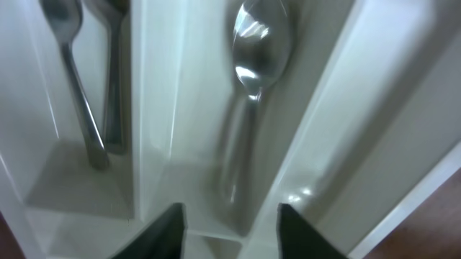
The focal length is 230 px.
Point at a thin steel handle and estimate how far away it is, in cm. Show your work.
Pixel: (98, 158)
Edges: (61, 46), (101, 169)
Size in pixels = sqrt((101 - 61)^2 + (169 - 46)^2) = 129 px
Actual size: about 11.4 cm
Distance = focal length * actual size / size in pixels = 230 * 11.4 / 129 = 20.3 cm
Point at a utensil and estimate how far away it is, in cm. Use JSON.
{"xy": [112, 11], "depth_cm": 15.3}
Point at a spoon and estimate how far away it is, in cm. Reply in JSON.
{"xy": [63, 14], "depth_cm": 15.5}
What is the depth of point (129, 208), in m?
0.213
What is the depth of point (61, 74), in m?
0.182
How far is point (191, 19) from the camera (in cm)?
15.9
